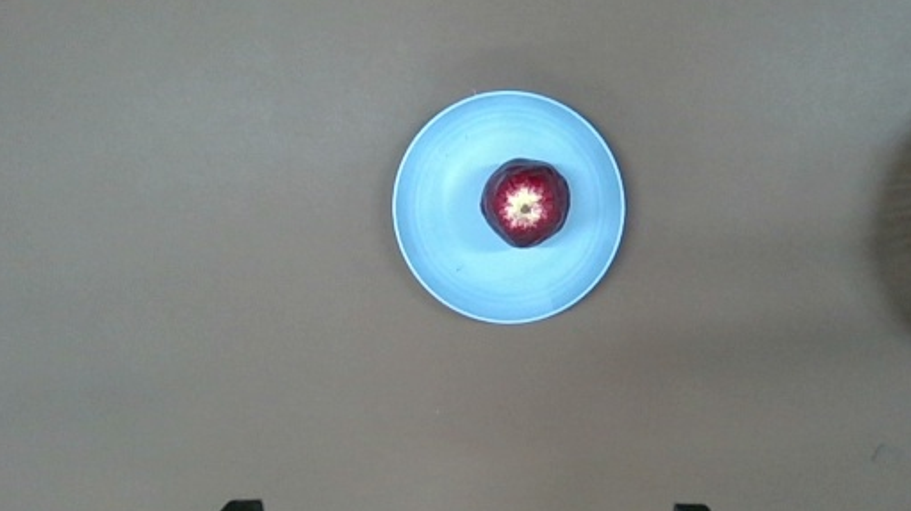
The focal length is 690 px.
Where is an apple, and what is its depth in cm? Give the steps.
Location: (528, 191)
Endpoints: (495, 170), (557, 232)
Span in the image = √((557 − 495)² + (232 − 170)²) = 88 px
Real span ≈ 6.9 cm
Distance = focal length × real span / span in the image = 690 × 6.9 / 88 = 54.1 cm
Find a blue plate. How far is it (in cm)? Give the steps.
Location: (492, 280)
Endpoints: (508, 91), (508, 323)
Span in the image = 323 − 91 = 232 px
Real span ≈ 19.9 cm
Distance = focal length × real span / span in the image = 690 × 19.9 / 232 = 59.2 cm
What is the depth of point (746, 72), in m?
0.589
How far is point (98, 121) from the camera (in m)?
0.613
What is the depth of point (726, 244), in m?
0.616
